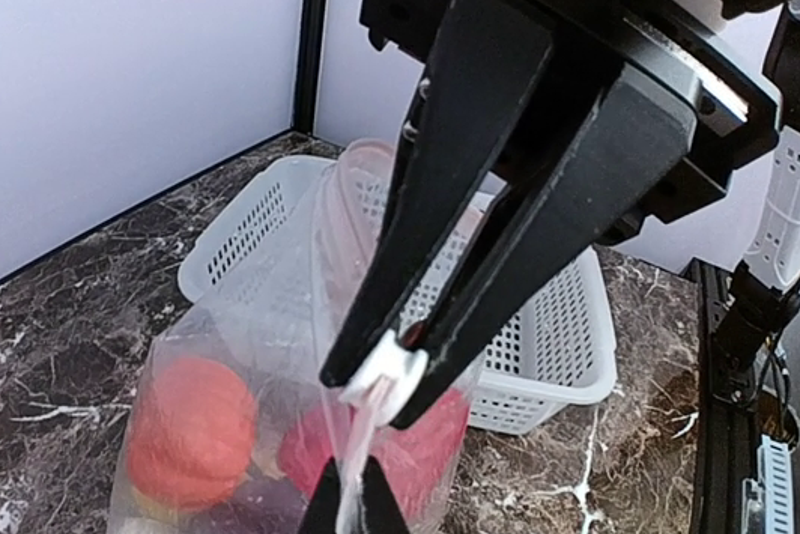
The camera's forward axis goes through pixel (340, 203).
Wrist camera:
**Question:** Measured from the gripper fingertips, where does the small white clip sit? Use m and the camera axes x right, y down, z forward, and give x, y, z.
**Answer:** (0.007, -0.027, -0.009)

